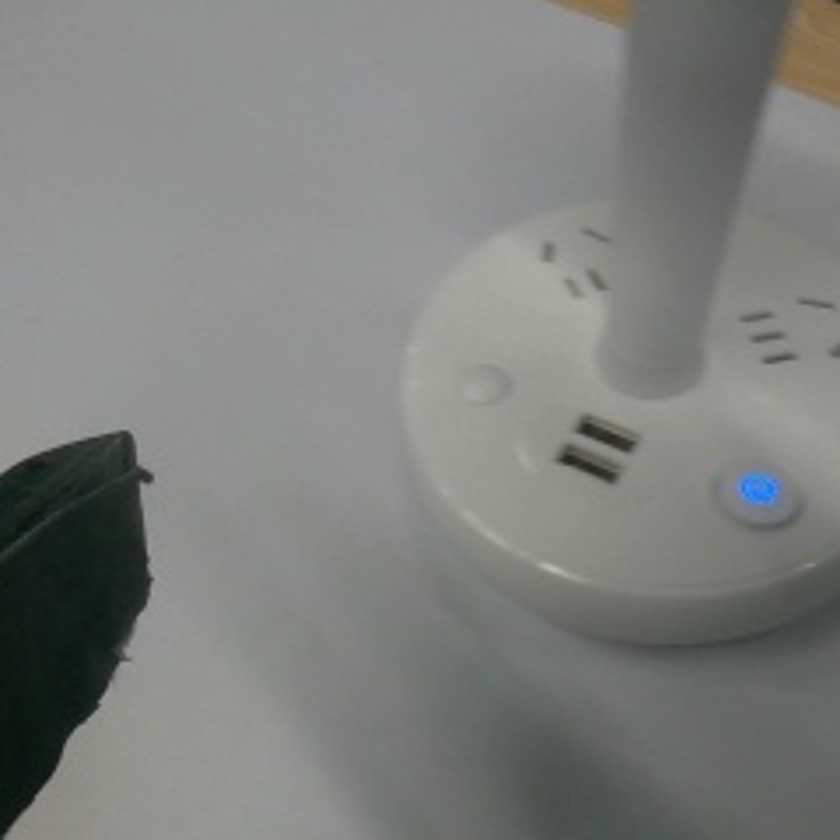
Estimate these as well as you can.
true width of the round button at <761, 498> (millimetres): 15
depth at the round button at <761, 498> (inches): 5.9
